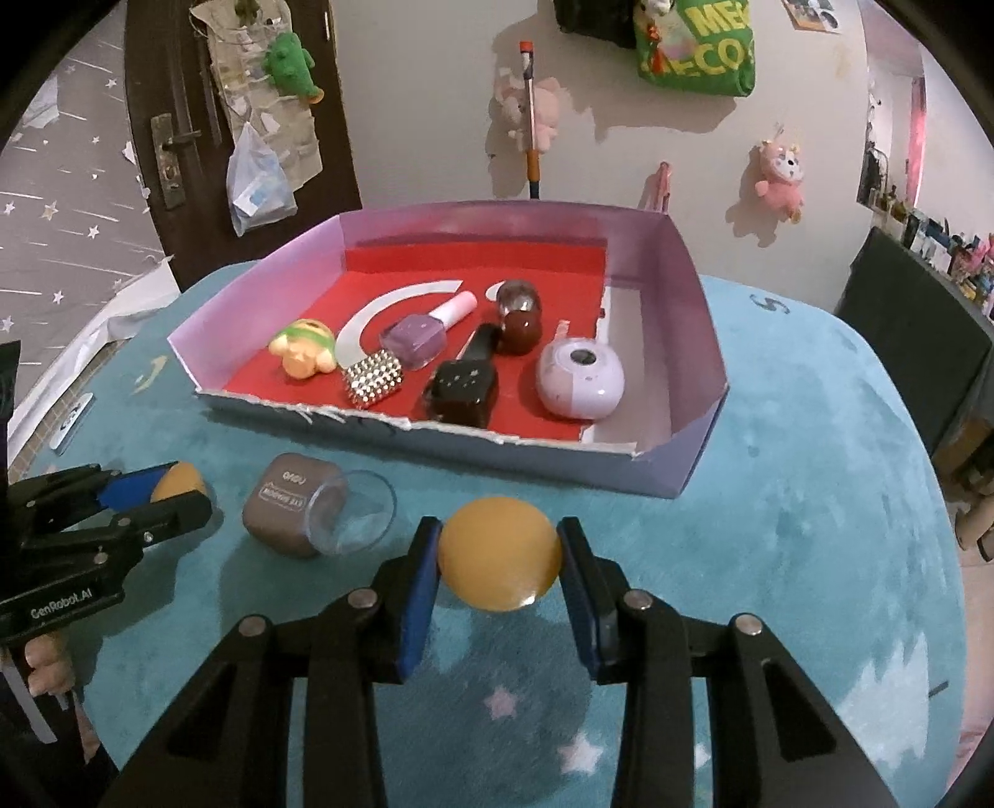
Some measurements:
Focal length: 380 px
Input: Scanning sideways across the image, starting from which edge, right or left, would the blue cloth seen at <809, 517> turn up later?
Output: left
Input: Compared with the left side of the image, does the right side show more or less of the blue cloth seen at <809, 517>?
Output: more
